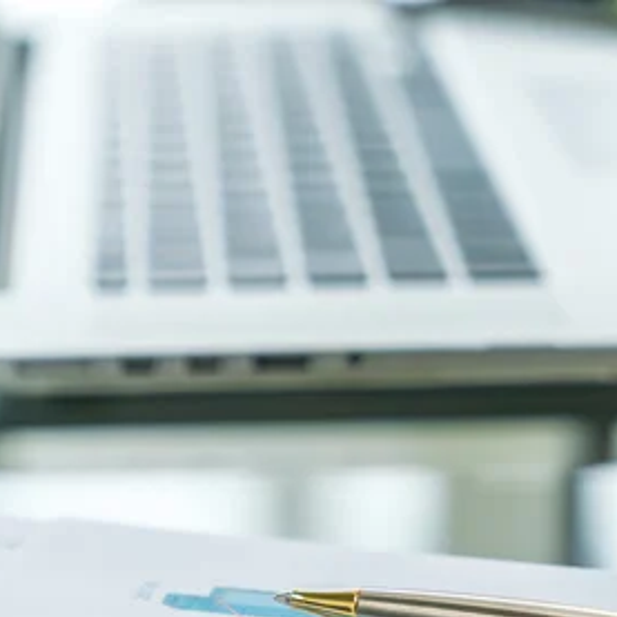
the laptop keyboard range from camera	57.3 centimetres
